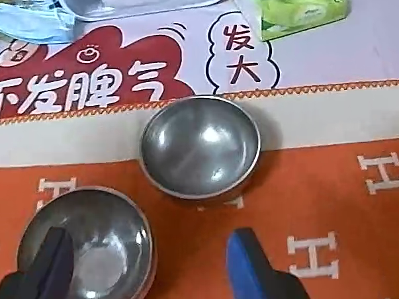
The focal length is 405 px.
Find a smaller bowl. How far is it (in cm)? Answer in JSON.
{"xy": [201, 145], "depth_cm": 38.9}
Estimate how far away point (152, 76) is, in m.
0.503
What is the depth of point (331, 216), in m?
0.350
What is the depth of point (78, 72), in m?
0.538
